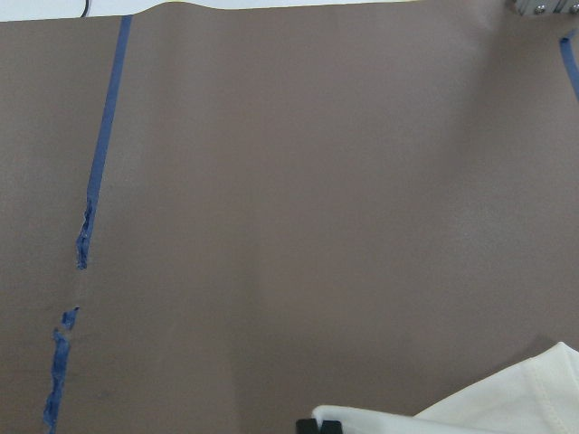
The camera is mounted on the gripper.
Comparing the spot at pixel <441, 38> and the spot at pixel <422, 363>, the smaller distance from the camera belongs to the spot at pixel <422, 363>.
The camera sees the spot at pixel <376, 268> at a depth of 29.2cm.
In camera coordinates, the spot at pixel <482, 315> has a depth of 27.6cm.
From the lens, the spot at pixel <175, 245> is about 30.6cm away.
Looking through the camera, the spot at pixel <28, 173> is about 33.6cm away.
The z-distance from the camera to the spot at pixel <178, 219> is 31.5cm.
